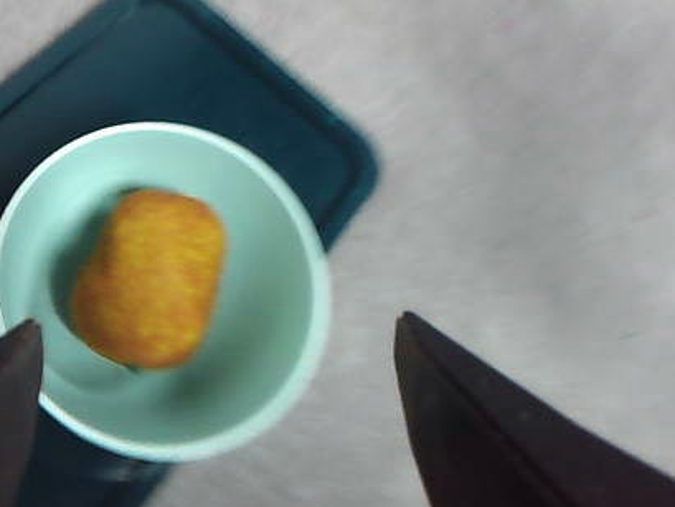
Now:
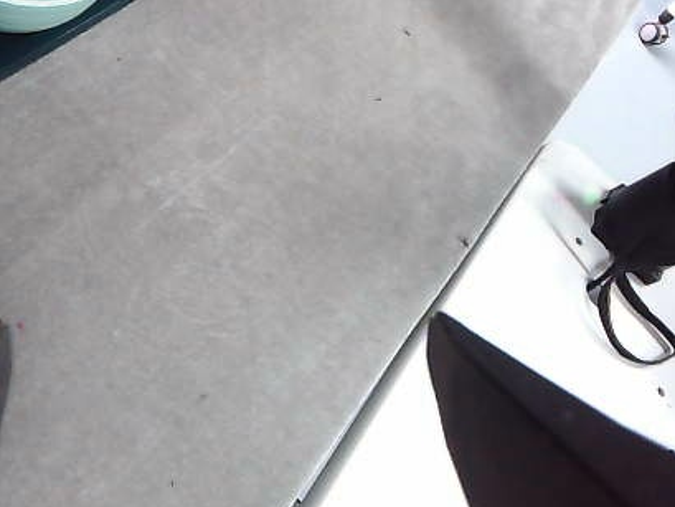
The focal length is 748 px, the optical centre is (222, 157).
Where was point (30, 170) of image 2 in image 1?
out of view
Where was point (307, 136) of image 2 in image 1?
hidden
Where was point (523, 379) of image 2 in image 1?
on the gripper
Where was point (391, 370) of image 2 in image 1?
out of view
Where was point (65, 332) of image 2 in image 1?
out of view
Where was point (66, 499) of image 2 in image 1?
out of view
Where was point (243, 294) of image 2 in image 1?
out of view
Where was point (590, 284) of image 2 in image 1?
out of view
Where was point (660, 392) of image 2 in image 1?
out of view
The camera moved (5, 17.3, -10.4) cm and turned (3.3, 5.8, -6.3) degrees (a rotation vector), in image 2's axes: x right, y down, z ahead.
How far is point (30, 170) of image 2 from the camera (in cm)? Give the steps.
Same point in image 1: out of view, so can't triangulate
Depth by eye ≈ 37.4 cm
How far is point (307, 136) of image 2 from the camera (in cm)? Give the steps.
Same point in image 1: hidden, so can't triangulate
Depth by eye ≈ 46.1 cm
